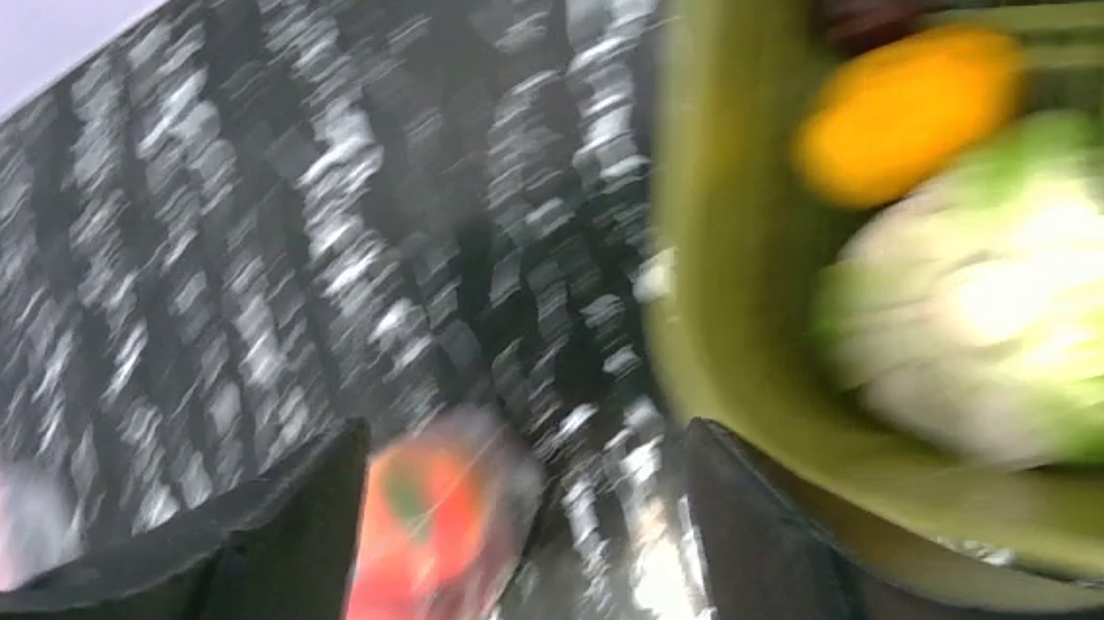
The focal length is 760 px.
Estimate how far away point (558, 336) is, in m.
0.471
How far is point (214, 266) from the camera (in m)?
0.602
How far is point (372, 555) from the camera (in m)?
0.348
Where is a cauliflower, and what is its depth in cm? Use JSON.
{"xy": [963, 322], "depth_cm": 27.8}
